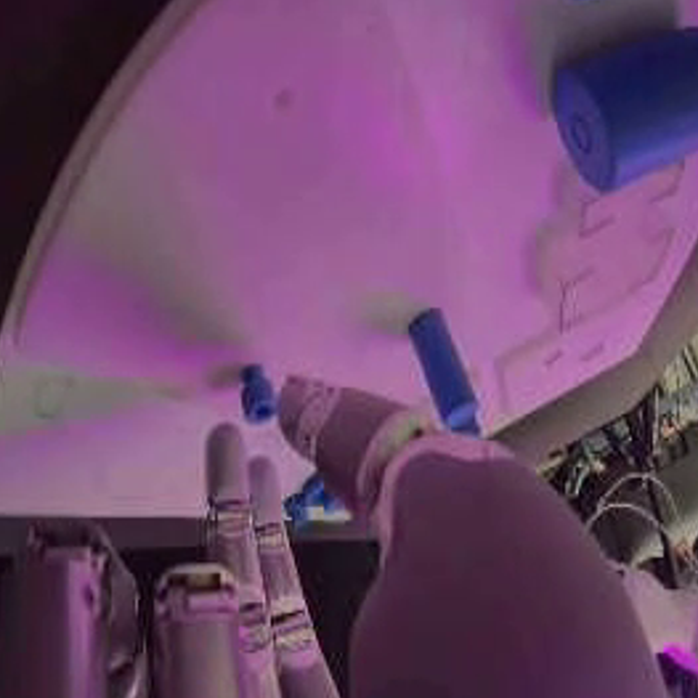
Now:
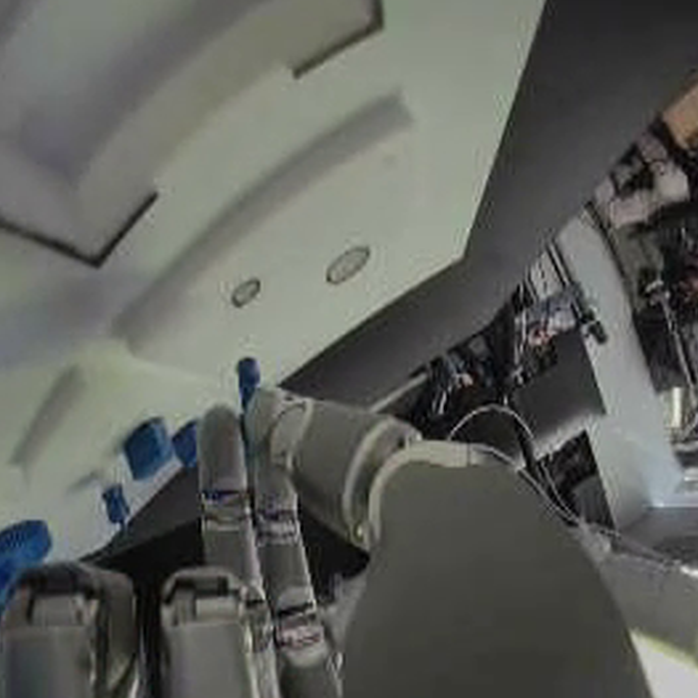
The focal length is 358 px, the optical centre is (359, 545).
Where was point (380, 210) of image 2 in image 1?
[610, 326]
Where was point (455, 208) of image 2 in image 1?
[638, 325]
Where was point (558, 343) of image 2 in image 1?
[688, 434]
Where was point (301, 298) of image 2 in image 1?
[561, 367]
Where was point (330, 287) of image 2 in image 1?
[573, 364]
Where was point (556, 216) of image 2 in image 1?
[691, 324]
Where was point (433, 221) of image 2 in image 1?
[627, 332]
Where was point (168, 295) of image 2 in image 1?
[529, 348]
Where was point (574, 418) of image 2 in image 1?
out of view
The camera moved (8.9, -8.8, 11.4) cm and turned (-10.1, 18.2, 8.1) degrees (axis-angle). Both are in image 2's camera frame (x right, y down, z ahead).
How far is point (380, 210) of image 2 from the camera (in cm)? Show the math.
Same point in image 1: (610, 326)
Lens distortion: too large to triangulate
Depth by eye ≈ 12.1 cm
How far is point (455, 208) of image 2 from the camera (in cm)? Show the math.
Same point in image 1: (638, 325)
Lens distortion: too large to triangulate
Depth by eye ≈ 15.2 cm
